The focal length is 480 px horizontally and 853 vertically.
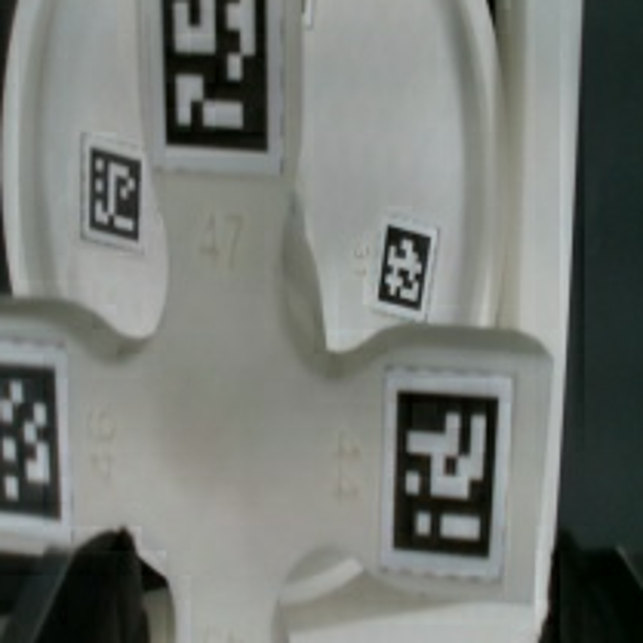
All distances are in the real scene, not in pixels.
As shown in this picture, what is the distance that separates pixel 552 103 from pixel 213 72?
0.141m

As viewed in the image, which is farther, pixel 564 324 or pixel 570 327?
pixel 570 327

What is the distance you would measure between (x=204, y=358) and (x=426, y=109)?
0.449ft

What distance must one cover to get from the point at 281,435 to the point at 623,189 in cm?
19.1

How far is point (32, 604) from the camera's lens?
7.0 centimetres

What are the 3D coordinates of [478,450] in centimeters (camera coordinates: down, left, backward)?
(1.5, -3.3, -10.1)

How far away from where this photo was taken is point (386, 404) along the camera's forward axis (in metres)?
0.100

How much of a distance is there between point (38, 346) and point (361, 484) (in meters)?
0.068

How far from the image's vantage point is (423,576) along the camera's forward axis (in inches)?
4.16

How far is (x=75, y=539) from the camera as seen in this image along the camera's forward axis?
10.7cm

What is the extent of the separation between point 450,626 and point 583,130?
13.9 cm

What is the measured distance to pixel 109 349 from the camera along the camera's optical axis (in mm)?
100

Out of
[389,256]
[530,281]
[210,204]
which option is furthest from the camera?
[389,256]

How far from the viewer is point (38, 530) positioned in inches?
4.21

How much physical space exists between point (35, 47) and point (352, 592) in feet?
0.617

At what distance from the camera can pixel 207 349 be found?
0.100m

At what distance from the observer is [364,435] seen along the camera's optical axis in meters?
0.102

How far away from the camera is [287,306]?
99mm

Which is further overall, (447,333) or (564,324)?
(564,324)

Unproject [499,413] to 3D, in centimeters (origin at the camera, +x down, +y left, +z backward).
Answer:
(1.1, -3.6, -10.0)

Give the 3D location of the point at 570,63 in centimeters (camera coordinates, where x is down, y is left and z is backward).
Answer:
(-5.3, -9.1, -17.9)

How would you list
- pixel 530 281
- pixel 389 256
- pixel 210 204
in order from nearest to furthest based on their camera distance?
pixel 210 204 → pixel 530 281 → pixel 389 256

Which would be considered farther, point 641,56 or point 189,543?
point 641,56
